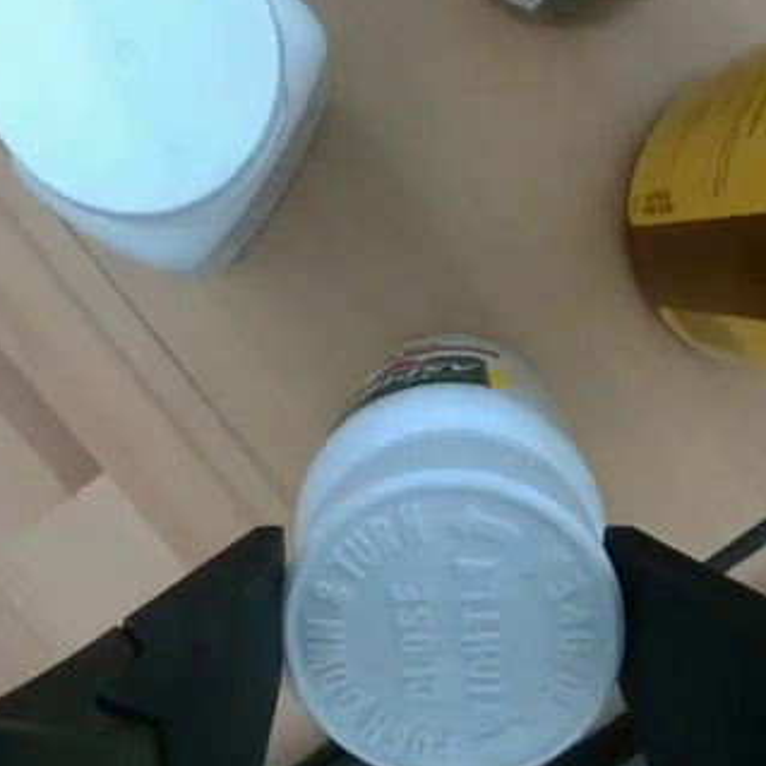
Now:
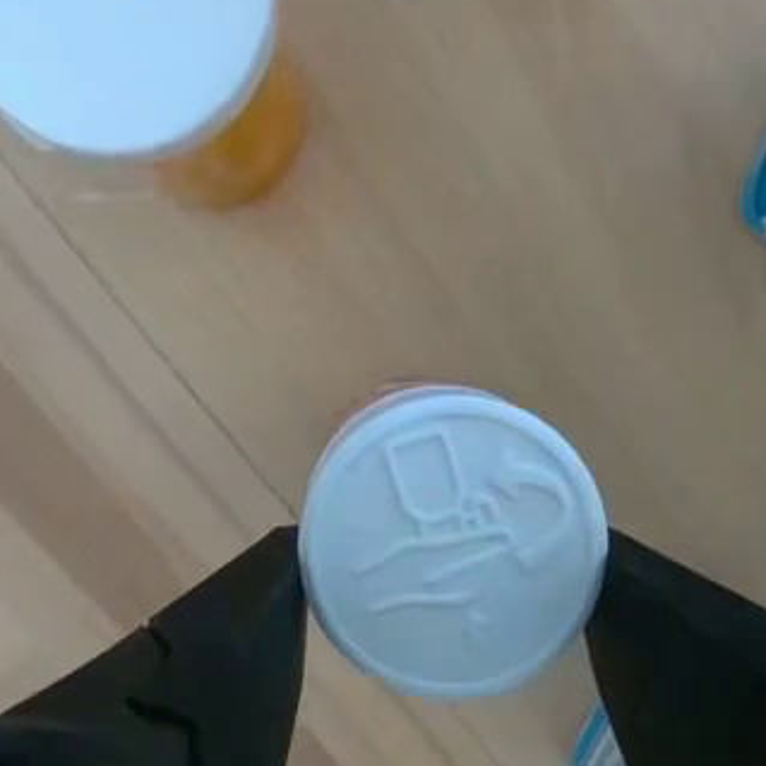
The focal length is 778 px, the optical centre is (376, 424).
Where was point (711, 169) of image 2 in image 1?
out of view
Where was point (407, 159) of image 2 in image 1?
out of view
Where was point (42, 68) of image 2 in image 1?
out of view
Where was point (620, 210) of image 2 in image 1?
out of view
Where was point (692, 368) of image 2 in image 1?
out of view
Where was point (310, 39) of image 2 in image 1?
out of view
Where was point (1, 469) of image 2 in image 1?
out of view
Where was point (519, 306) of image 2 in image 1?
out of view
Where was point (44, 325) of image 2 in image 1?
out of view
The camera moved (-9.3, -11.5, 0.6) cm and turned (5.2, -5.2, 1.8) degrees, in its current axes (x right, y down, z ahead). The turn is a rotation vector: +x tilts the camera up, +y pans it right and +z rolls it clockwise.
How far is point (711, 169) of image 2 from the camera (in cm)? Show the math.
Match in image 1: out of view, so can't triangulate
Estimated depth ≈ 17.1 cm
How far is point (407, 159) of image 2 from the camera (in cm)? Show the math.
Match in image 1: out of view, so can't triangulate
Estimated depth ≈ 17.3 cm
